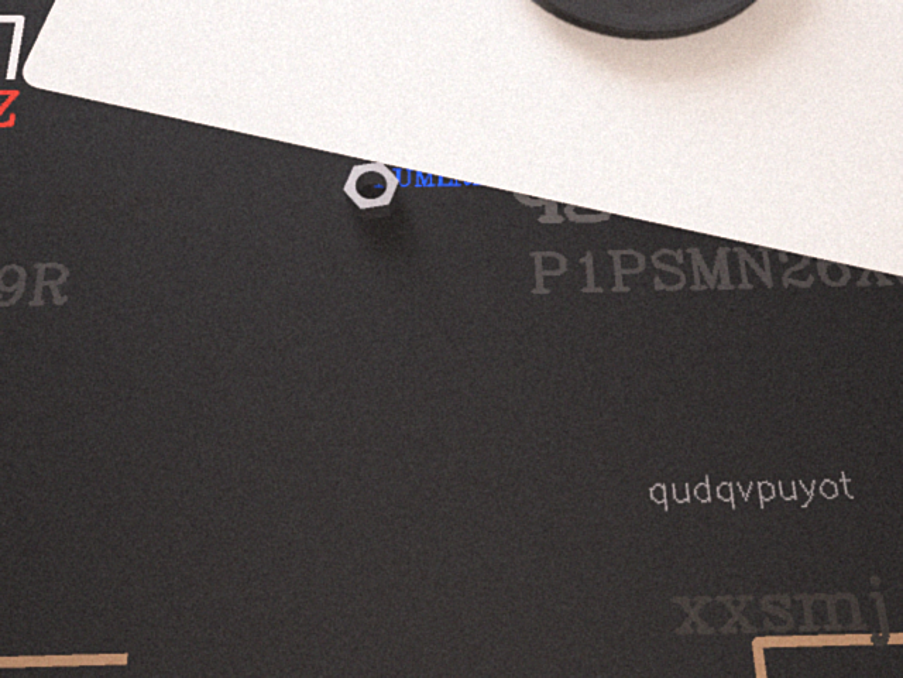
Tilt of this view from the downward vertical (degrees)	19
